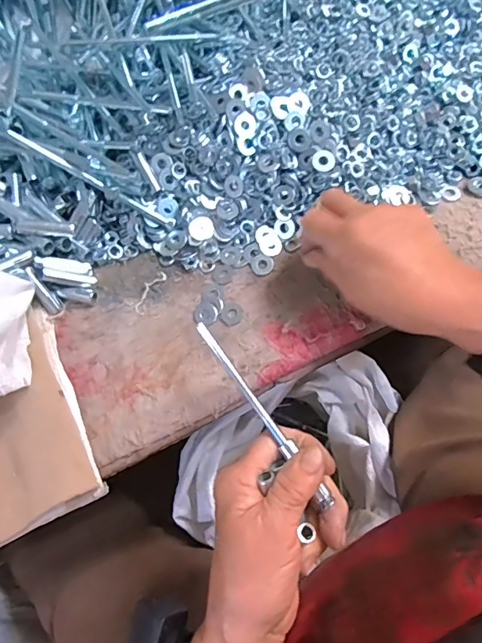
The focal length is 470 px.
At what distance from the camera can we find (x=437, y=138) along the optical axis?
0.403 metres

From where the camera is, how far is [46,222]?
381 mm

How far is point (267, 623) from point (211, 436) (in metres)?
0.218

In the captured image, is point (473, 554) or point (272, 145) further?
point (272, 145)

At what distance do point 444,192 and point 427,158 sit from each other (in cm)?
3.2

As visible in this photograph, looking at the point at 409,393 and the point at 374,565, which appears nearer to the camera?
the point at 374,565

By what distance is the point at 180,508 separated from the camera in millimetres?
456

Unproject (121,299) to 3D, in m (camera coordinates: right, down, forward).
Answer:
(-0.100, -0.019, 0.389)

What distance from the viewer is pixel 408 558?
317 millimetres

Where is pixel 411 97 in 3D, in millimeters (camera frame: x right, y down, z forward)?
(149, -196, 406)

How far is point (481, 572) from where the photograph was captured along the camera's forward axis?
278 millimetres

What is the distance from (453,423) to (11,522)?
0.409m

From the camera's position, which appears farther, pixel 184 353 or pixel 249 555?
pixel 184 353

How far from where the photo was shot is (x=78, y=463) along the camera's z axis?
0.334 meters

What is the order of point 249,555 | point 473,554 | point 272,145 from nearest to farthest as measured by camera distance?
point 249,555 < point 473,554 < point 272,145

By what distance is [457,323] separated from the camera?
0.971 feet

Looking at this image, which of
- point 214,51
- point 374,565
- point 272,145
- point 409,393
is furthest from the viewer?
point 409,393

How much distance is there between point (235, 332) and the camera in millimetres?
370

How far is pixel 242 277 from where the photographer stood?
1.284ft

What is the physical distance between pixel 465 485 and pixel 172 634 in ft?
1.033

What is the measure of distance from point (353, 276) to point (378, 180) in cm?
12.5

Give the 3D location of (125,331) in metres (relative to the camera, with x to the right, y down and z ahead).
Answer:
(-0.094, 0.008, 0.378)

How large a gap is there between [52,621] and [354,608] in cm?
29.9
